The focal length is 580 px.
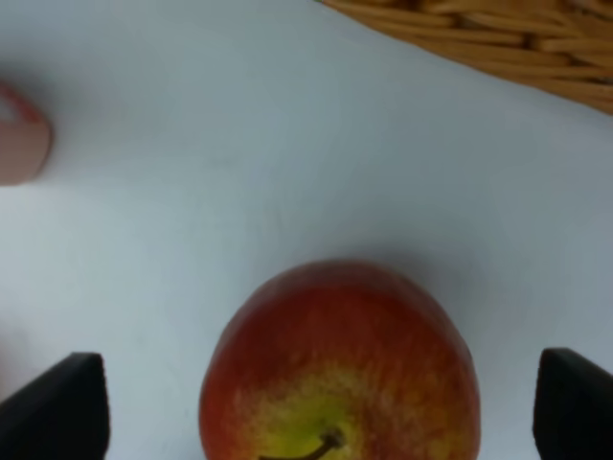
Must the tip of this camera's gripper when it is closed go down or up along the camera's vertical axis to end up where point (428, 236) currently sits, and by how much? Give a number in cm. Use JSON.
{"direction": "up", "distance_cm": 2.8}

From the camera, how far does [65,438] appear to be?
3.98 inches

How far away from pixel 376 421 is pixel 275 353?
0.03m

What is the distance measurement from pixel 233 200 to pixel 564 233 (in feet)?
0.40

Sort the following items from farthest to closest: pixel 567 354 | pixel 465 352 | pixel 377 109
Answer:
pixel 377 109 → pixel 465 352 → pixel 567 354

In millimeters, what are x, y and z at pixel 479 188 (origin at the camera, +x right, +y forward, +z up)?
(62, 212, 16)

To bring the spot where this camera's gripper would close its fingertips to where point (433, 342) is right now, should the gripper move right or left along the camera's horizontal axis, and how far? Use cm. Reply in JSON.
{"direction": "right", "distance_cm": 3.0}

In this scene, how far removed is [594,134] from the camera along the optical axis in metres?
0.21

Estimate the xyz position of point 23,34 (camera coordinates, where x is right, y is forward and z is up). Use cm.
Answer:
(-10.6, 21.9, 7.3)

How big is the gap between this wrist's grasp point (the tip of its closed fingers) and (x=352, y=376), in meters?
0.03

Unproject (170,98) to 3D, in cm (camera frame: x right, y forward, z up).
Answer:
(-5.1, 21.7, 4.9)

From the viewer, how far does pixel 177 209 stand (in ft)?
0.72

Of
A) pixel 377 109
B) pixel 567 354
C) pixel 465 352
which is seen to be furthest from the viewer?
pixel 377 109

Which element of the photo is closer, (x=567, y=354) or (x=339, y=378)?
(x=567, y=354)

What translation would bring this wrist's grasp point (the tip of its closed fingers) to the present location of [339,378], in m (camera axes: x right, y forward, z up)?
(0.005, 0.027, -0.007)

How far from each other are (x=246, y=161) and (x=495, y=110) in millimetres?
92

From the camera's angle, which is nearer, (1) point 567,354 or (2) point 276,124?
(1) point 567,354

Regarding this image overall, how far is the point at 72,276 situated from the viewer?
22.4 centimetres

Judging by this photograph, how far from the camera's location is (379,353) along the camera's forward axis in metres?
0.15

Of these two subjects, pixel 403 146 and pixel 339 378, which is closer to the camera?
pixel 339 378

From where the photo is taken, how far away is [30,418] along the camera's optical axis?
0.297ft

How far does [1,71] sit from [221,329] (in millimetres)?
127

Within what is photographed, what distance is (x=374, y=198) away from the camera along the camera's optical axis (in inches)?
8.45

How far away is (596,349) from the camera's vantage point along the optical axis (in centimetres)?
21.4

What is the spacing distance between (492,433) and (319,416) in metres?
0.10

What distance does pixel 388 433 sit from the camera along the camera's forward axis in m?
0.15

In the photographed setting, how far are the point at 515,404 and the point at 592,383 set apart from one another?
0.416 feet
